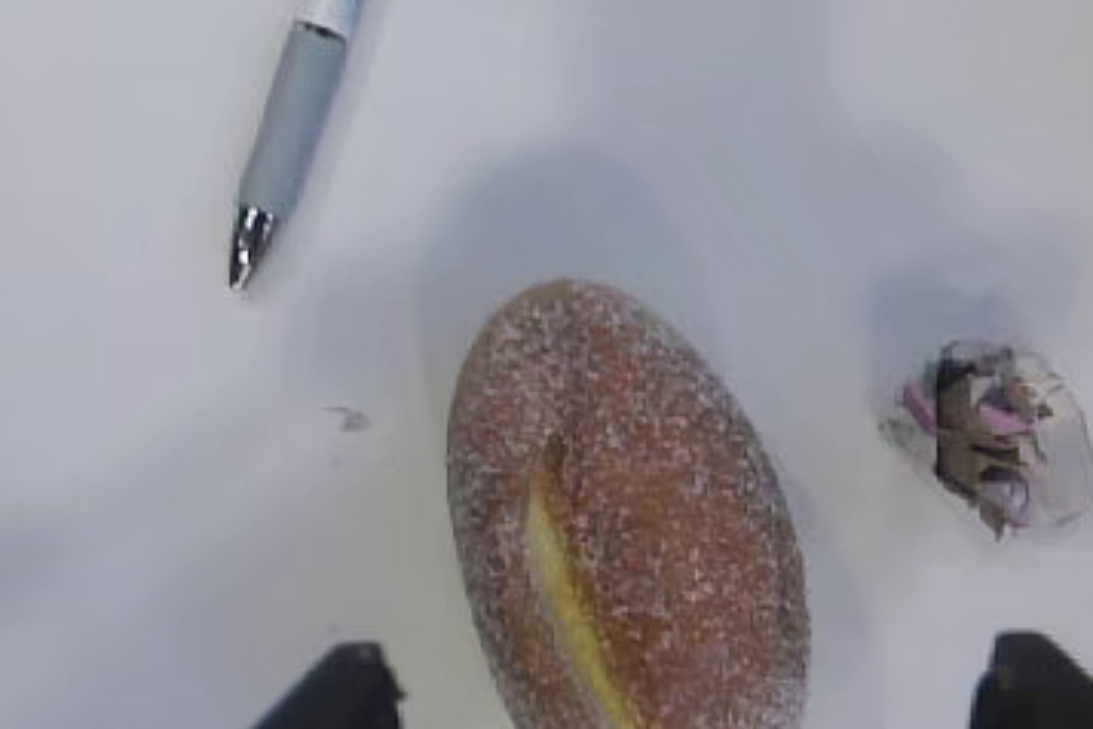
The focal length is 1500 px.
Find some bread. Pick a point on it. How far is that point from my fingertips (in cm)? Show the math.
Where the fingertips would meet: pixel (677, 680), depth ≈ 12.1 cm
Bread: pixel (632, 562), depth ≈ 26.1 cm
Ahead = object depth − fingertip depth = 26.1 − 12.1 = 14.0 cm
Right of the fingertips ≈ -0.9 cm
Down from the fingertips ≈ 0.9 cm
Straight-line distance = √(ahead² + right² + down²) = √(14.0² + (-0.9)² + 0.9²) = 14.1 cm
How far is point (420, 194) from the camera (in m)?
0.318
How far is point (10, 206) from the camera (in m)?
0.300
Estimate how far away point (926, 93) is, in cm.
34.6
